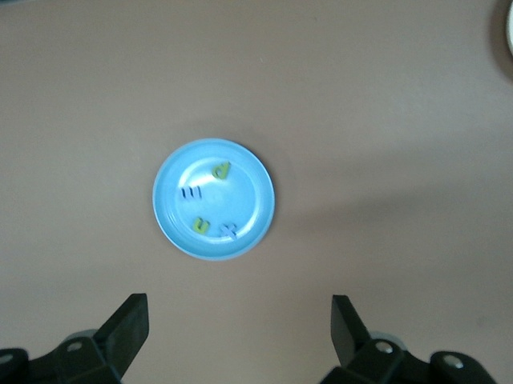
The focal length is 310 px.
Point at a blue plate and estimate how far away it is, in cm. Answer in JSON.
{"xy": [212, 188], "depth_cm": 53.1}
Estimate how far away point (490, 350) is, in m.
0.563
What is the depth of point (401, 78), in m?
0.515
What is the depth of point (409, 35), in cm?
50.8
